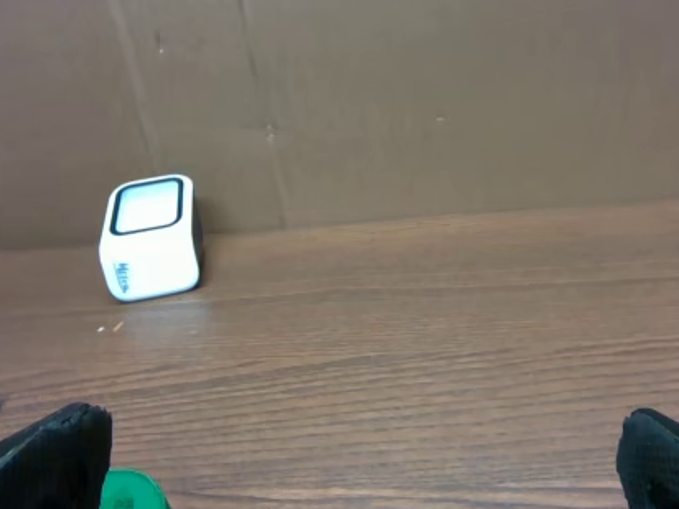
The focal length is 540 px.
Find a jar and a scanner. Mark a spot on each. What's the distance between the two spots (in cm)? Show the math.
Jar: at (132, 508), depth ~ 20.8 cm
Scanner: at (152, 238), depth ~ 51.5 cm
Difference in the image plane ~ 15.6 cm
Depth difference = 51.5 - 20.8 = 30.7 cm
Straight-line distance = sqrt(difference in the image plane**2 + depth difference**2) = sqrt(15.6**2 + 30.7**2) = 34.4 cm
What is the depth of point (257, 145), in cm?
61.3
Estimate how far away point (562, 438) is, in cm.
31.4
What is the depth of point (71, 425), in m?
0.085
